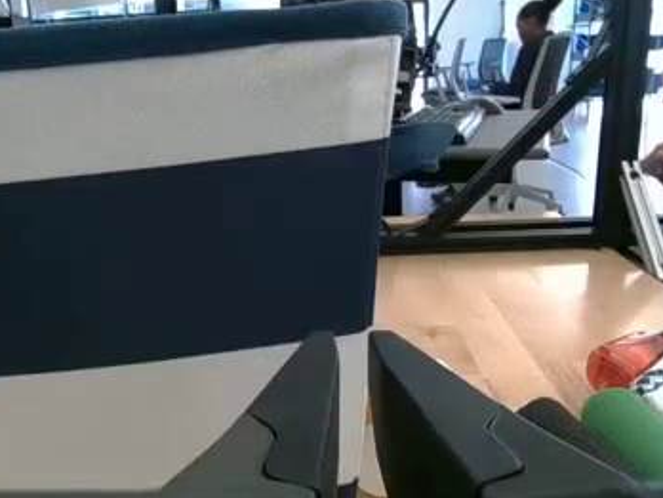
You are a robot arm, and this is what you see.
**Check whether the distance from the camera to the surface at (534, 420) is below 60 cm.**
Yes.

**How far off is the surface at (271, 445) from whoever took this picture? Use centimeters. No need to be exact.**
The surface at (271, 445) sits about 7 cm away.

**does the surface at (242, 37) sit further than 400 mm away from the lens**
No.

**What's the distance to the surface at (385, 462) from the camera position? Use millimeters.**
Depth: 95 mm.

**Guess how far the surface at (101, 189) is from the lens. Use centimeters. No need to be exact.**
It's roughly 19 cm from the lens.

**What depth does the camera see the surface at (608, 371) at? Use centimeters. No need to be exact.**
That's 45 cm.

